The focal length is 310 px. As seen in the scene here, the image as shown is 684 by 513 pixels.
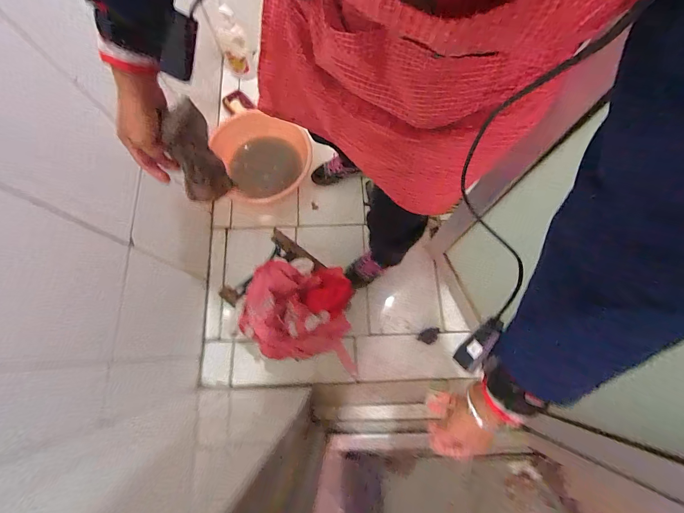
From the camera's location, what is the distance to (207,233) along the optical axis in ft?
3.534

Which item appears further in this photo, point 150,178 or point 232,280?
point 232,280

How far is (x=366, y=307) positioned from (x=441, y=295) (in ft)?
0.835

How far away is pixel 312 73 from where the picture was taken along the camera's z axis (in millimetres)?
465

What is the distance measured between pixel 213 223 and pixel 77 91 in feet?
1.789

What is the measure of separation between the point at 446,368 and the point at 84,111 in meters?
1.095

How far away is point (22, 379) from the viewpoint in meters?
0.480

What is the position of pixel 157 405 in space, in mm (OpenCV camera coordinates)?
(-455, 368, 766)

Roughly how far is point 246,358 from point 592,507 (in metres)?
1.077

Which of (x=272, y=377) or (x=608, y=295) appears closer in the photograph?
(x=608, y=295)

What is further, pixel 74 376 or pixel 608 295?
pixel 74 376

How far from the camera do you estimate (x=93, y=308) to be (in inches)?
24.01

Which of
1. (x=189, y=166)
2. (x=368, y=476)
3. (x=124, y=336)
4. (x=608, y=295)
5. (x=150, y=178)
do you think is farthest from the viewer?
(x=368, y=476)

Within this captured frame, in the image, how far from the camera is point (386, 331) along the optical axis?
1022 millimetres

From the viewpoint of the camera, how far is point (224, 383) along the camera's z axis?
3.120 feet

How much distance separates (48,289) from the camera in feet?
1.747

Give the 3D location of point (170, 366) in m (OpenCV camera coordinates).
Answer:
(-0.464, 0.298, 0.838)

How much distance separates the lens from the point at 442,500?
99.6cm

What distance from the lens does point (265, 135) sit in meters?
1.147

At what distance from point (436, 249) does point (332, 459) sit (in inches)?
29.18

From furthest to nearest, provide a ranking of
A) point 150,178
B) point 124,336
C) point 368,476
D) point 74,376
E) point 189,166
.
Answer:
point 368,476
point 150,178
point 124,336
point 74,376
point 189,166

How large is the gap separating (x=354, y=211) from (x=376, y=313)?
375 mm

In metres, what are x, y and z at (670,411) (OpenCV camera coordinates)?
(0.662, 0.312, 0.625)
